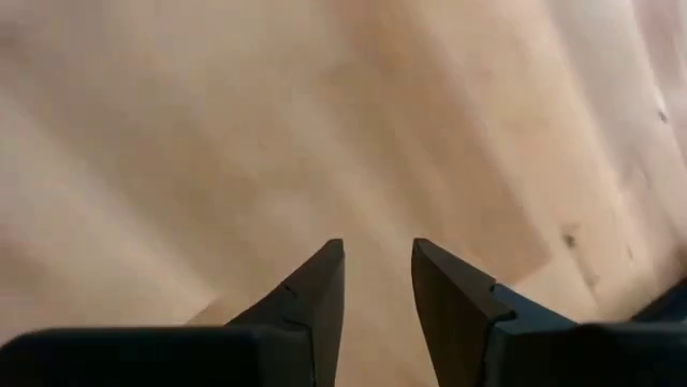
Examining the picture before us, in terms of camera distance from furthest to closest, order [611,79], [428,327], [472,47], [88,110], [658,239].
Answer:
[658,239] > [611,79] > [472,47] > [88,110] > [428,327]

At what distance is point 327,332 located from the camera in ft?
0.24

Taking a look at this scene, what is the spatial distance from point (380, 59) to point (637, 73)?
15.1 cm

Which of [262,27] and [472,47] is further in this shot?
[472,47]

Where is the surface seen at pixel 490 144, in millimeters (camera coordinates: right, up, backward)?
(76, 27, -189)

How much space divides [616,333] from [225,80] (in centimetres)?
15.8

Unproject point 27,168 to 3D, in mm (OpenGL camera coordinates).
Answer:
(-138, 11, -148)

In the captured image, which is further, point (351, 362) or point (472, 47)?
point (351, 362)

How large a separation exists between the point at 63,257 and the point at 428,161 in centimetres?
18.3

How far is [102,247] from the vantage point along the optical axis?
0.534ft

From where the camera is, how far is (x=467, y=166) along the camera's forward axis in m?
0.19

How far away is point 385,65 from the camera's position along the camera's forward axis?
0.547ft

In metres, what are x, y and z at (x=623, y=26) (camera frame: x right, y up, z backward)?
(0.147, 0.090, -0.186)

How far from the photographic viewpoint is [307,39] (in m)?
0.16

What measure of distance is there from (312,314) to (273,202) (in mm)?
118

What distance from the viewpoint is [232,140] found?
16.2 cm

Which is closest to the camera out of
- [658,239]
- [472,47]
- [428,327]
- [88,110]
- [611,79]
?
[428,327]

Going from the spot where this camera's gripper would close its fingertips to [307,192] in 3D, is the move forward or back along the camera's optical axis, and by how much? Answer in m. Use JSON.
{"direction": "forward", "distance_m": 0.067}

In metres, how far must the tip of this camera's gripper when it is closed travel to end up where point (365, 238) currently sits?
0.08

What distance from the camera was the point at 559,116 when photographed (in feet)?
0.64

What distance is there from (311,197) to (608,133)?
0.18 metres

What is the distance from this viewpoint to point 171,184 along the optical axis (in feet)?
0.53

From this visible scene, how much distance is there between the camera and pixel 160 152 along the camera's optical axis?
0.16 meters

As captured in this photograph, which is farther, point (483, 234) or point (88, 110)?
point (483, 234)

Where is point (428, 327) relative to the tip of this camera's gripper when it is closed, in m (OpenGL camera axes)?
(0.010, -0.016, 0.019)

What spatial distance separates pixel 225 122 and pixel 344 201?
0.07m

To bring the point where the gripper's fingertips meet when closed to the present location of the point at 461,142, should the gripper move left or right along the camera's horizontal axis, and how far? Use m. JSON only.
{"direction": "right", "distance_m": 0.049}
